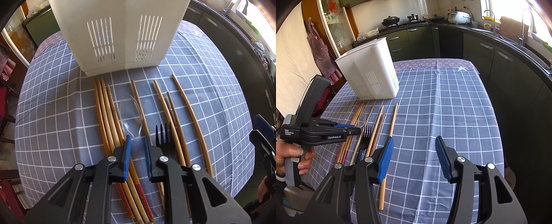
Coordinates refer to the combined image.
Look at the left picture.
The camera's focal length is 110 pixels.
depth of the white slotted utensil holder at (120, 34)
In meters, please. 0.093 m
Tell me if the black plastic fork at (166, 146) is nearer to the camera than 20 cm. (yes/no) Yes
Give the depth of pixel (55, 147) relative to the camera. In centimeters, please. 12.0 cm
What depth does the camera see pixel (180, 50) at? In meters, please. 0.194 m
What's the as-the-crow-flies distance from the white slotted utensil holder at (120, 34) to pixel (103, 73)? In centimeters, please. 7.6 cm
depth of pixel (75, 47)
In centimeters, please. 9.0 cm
